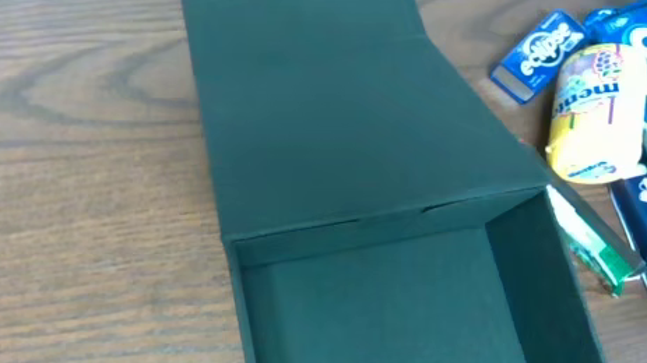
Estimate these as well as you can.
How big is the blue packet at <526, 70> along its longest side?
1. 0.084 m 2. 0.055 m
1
